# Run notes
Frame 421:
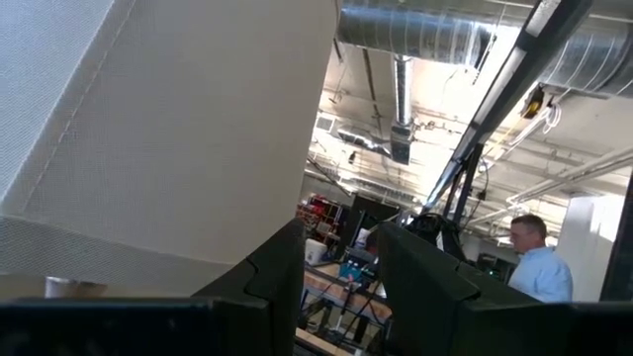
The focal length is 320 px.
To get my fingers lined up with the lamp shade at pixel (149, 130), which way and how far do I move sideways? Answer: 78 millimeters left
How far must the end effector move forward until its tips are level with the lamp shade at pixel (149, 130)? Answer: 30 millimeters
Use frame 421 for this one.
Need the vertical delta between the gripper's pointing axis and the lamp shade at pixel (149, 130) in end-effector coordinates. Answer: 31 millimeters up
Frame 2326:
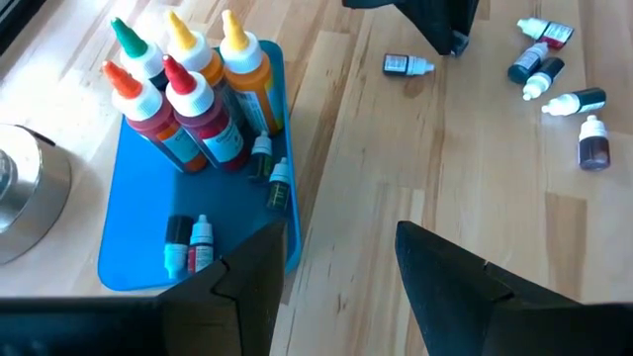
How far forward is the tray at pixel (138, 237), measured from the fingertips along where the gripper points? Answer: 105 millimeters
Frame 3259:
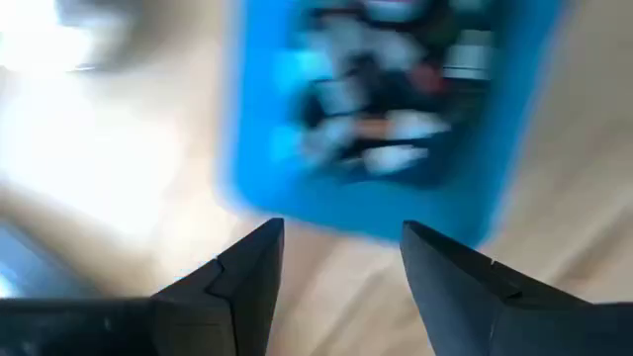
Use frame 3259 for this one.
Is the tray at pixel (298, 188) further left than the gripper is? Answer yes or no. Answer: yes
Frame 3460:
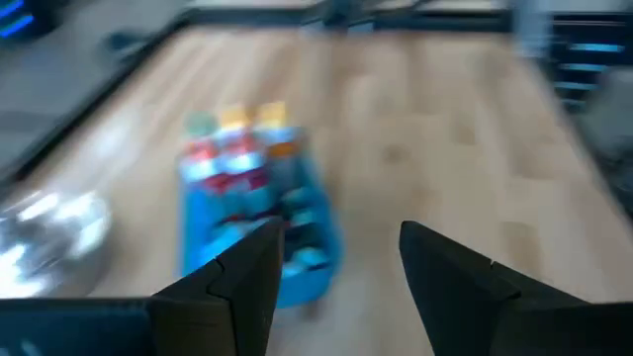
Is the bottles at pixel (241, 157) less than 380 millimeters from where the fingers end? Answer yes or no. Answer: yes
